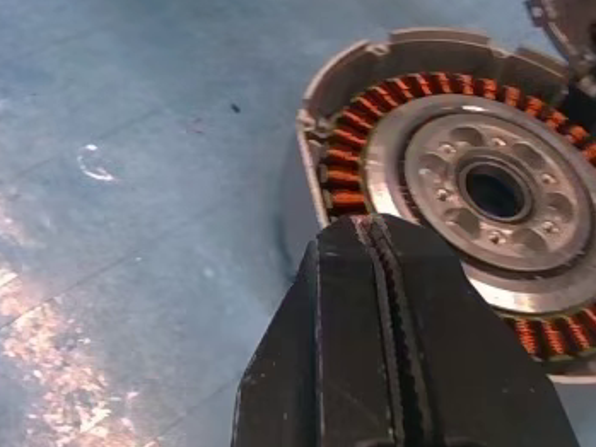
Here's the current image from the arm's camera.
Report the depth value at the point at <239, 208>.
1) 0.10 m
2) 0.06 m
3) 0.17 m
3) 0.17 m
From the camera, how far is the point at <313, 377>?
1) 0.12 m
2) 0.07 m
2) 0.07 m
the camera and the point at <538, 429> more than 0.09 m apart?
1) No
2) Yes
1) No
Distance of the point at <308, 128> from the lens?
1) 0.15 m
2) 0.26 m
1) 0.15 m
